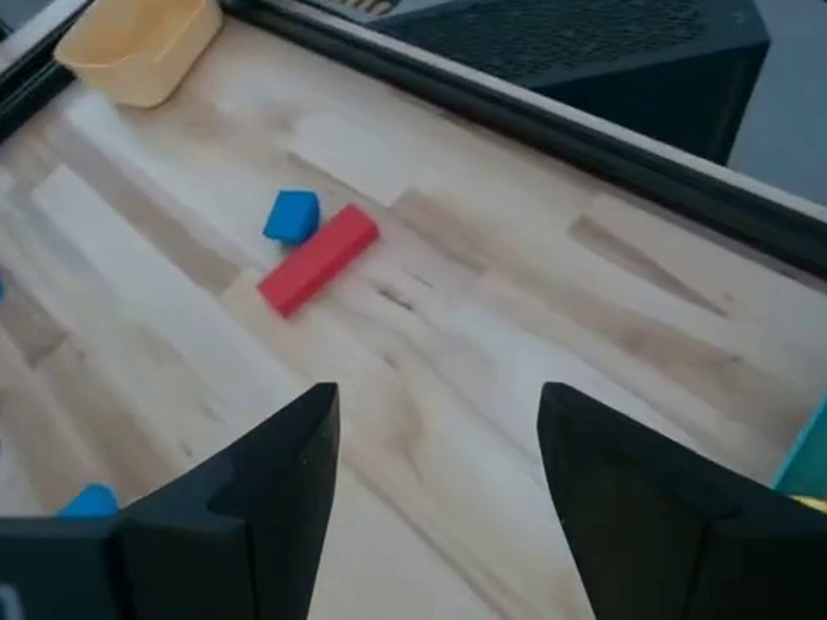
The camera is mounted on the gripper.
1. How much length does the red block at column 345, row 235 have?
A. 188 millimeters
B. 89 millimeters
B.
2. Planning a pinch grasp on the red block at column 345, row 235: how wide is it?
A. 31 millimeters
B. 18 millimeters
A.
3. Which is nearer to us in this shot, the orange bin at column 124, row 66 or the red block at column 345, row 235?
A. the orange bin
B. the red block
B.
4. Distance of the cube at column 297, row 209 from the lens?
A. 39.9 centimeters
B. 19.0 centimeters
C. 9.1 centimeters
A.
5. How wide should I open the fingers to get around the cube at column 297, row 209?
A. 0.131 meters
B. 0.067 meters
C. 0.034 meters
C.
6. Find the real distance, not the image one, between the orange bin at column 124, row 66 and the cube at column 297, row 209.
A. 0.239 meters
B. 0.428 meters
A.
